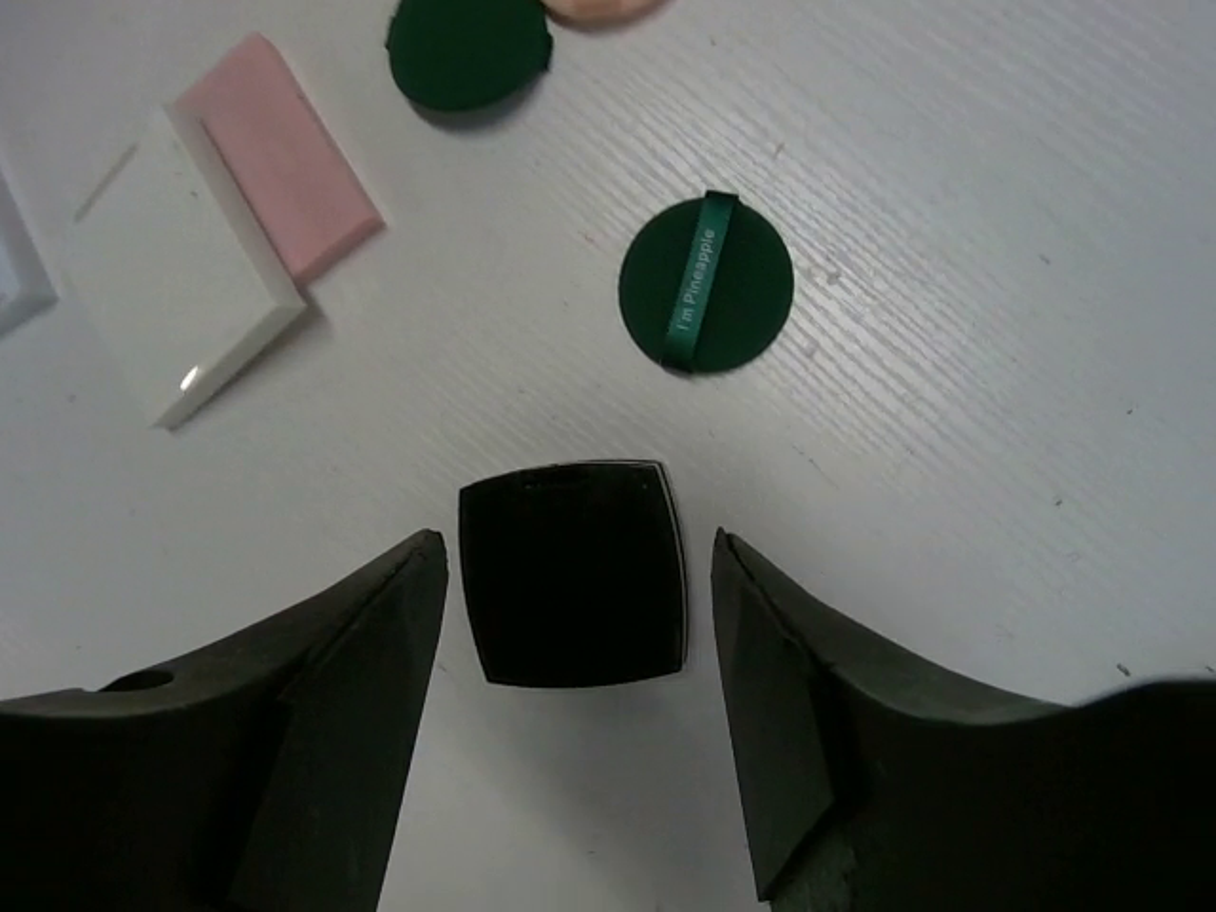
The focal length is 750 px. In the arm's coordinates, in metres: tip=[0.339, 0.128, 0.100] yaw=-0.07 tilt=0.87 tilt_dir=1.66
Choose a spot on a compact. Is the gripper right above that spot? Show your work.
Compact: pixel (572, 574)
Spot straight below the gripper: (630, 516)
Error right in the image ≈ -0.018 m
Error up in the image ≈ -0.017 m
Image right, in the arm's axes = (cos(yaw), sin(yaw)) = (cos(-0.07), sin(-0.07)) = (0.998, -0.070)
Image up, in the arm's axes = (-sin(yaw), cos(yaw)) = (0.070, 0.998)
Move = error right * image right + error up * image up = -0.018 * (0.998, -0.070) + (-0.017) * (0.070, 0.998) = (-0.019, -0.016) m
New position = tip + move = (0.339, 0.128) + (-0.019, -0.016) = (0.320, 0.112) m
Length of the move = sqrt((-0.019)^2 + (-0.016)^2) = 0.025 m
Lined up (within 0.02 m)? 0.025 >= 0.02, so no
